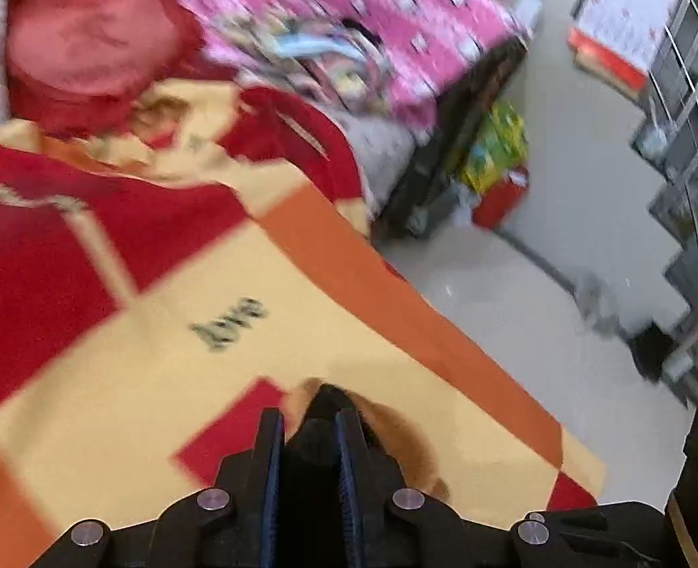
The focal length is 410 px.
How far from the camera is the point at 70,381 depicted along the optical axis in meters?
0.20

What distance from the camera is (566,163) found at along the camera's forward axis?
5.018 ft

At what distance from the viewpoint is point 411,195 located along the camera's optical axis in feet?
4.07

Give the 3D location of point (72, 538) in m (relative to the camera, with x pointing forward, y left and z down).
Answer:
(0.054, 0.052, 0.047)

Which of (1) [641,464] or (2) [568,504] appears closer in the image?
(2) [568,504]

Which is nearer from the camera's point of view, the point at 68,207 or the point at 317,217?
the point at 68,207

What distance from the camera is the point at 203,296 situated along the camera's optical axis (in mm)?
284

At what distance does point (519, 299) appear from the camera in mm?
1548

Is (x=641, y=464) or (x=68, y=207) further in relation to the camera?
(x=641, y=464)

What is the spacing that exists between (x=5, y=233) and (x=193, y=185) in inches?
6.21

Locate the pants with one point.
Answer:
(322,406)

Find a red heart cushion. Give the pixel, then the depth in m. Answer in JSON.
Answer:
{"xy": [92, 55], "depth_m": 0.534}

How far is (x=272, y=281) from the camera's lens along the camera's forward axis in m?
0.32

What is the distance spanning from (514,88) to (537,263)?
0.79 m

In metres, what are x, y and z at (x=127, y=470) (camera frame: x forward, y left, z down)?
(0.189, 0.124, 0.103)

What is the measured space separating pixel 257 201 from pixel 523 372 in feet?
4.01

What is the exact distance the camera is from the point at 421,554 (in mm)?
61

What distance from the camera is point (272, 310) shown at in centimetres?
30.4

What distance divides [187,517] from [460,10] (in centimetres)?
86.2
